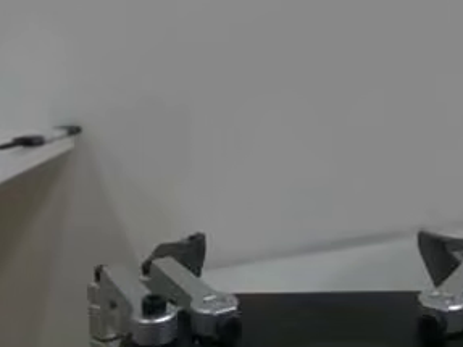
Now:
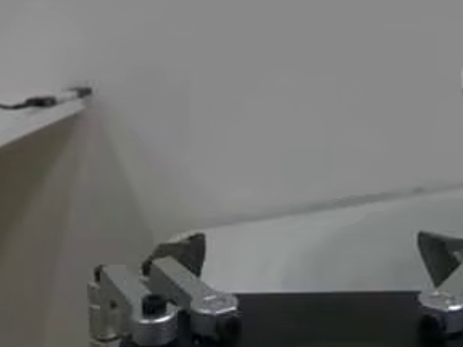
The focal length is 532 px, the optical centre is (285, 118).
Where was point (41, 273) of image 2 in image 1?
[26, 319]
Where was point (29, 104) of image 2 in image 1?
[16, 143]
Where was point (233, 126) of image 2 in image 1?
[227, 165]
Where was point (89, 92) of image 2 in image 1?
[79, 130]
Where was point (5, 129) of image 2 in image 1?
out of view
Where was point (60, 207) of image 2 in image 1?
[47, 249]
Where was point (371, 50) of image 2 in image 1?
[370, 86]
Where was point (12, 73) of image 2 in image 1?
out of view
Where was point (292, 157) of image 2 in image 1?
[289, 196]
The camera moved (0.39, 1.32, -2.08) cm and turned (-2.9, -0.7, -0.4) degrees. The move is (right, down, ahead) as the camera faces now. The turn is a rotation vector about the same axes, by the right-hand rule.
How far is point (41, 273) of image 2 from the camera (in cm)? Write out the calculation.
Match in image 1: (26, 319)
Lens distortion: small
Corrected for the turn = (26, 319) rotated by (2.9, 0.7, 0.4) degrees = (37, 286)
Disparity in y = 286 − 273 = 13 px
Pixels from centre = 286 − 118 = 168 px
Depth = (focal length × move down − pixels from centre × move ahead) ÷ disparity = (532 × 1.32 − 168 × (-2.08)) ÷ 13 = (702.24 − (-349.44)) ÷ 13 = 1051.68 ÷ 13 = 80.9 cm
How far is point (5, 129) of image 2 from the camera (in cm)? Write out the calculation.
Match in image 1: out of view, so can't triangulate
Estimated depth ≈ 55.1 cm
